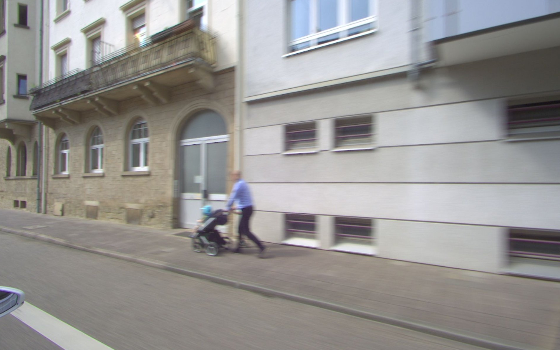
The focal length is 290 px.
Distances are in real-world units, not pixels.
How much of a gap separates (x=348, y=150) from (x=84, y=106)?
11.2 metres

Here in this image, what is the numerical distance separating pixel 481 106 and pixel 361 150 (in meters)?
2.13

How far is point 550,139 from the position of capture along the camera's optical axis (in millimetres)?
4425

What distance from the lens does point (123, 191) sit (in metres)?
10.7

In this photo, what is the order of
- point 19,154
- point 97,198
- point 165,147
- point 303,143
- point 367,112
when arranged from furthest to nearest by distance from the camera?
1. point 19,154
2. point 97,198
3. point 165,147
4. point 303,143
5. point 367,112

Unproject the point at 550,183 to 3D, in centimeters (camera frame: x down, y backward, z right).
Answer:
(13, -445, 418)

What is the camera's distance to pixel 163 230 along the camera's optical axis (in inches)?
359

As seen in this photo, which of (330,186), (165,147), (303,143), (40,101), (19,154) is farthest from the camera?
(19,154)

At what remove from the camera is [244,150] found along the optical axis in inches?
303

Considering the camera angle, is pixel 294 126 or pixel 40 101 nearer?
pixel 294 126

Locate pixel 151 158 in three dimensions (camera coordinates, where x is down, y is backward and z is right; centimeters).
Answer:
(-54, -987, -439)

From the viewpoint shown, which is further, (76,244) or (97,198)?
(97,198)

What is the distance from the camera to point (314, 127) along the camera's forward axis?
679cm

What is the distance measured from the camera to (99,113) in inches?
466

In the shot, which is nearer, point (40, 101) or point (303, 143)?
point (303, 143)

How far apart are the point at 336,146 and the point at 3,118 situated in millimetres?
18140

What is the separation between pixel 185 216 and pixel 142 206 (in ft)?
6.31

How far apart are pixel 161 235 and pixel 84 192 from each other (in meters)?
6.38

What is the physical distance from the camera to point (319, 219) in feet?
21.2

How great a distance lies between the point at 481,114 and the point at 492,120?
0.18m

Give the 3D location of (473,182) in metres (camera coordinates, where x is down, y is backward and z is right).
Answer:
(0.13, -4.97, 3.34)

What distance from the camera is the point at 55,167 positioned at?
13971 millimetres

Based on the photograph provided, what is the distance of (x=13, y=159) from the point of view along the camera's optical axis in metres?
17.3
